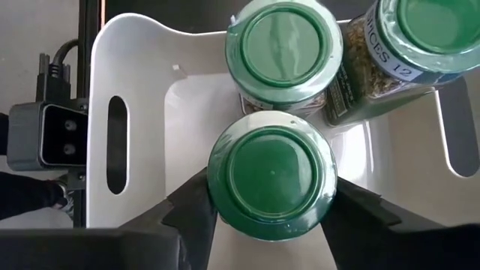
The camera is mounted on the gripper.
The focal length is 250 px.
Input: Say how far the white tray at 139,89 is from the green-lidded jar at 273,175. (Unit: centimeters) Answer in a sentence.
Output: The 3D distance between the white tray at 139,89 and the green-lidded jar at 273,175 comes to 12.6 cm.
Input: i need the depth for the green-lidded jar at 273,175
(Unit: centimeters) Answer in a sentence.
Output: Along the camera's viewing axis, the green-lidded jar at 273,175 is 8.1 cm out.
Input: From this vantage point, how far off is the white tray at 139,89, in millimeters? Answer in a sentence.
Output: In camera coordinates, the white tray at 139,89 has a depth of 167 mm.
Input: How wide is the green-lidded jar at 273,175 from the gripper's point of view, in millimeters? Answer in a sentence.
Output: The span of the green-lidded jar at 273,175 from edge to edge is 44 mm.
